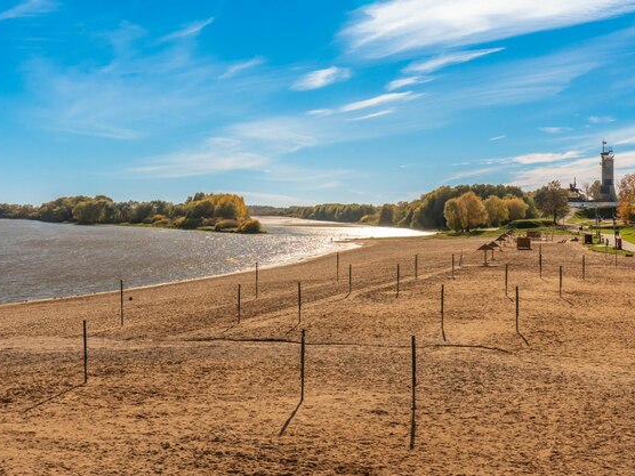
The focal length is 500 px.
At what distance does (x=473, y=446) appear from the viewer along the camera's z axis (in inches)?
450

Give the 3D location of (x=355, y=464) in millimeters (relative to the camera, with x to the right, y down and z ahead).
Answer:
(810, 4803, 10697)

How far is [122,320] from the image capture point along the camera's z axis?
2608 centimetres

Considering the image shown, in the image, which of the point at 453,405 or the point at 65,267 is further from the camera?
the point at 65,267

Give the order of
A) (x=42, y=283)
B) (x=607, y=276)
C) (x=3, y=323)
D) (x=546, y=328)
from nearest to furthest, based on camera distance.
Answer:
1. (x=546, y=328)
2. (x=3, y=323)
3. (x=607, y=276)
4. (x=42, y=283)

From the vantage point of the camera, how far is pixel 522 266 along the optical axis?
43999mm

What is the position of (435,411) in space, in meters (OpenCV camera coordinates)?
(3.11, 4.57, 13.30)

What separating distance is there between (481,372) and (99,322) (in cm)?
1943

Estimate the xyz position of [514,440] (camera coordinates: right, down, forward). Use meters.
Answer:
(4.55, 4.67, 11.72)

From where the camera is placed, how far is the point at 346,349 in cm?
1917

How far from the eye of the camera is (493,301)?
90.9 feet

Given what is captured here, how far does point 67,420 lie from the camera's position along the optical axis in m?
12.9

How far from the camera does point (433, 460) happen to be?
10825 mm

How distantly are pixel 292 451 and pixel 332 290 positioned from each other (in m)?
23.3

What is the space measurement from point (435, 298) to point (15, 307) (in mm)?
27733

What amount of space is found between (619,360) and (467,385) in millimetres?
6311

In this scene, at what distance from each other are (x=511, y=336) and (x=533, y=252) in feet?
136

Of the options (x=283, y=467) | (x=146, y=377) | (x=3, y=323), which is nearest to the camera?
(x=283, y=467)

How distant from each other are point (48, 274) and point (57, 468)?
1881 inches

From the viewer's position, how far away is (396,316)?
81.3ft

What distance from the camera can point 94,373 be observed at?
1663cm

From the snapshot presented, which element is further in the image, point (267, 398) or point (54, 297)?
point (54, 297)
